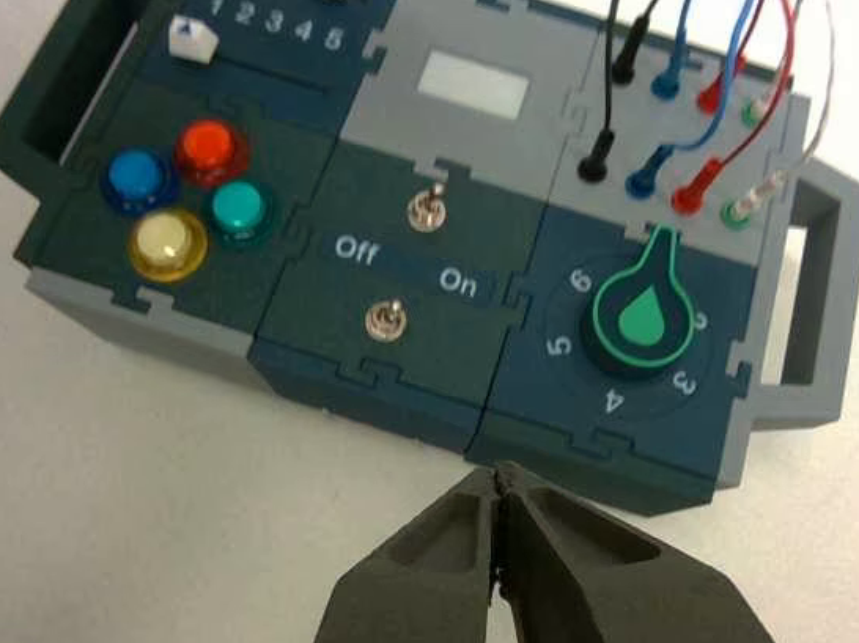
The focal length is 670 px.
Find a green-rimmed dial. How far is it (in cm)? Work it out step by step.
Location: (639, 316)
Opposite edges: (613, 275), (686, 346)
Apparent size = sqrt((686 - 613)**2 + (346 - 275)**2) = 102 px
Physical size ~ 4.0 cm
Distance from the camera = focal length * physical size / apparent size = 670 * 4.0 / 102 = 26.3 cm
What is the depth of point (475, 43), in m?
0.320
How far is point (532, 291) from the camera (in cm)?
28.8
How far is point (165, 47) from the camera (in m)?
0.309
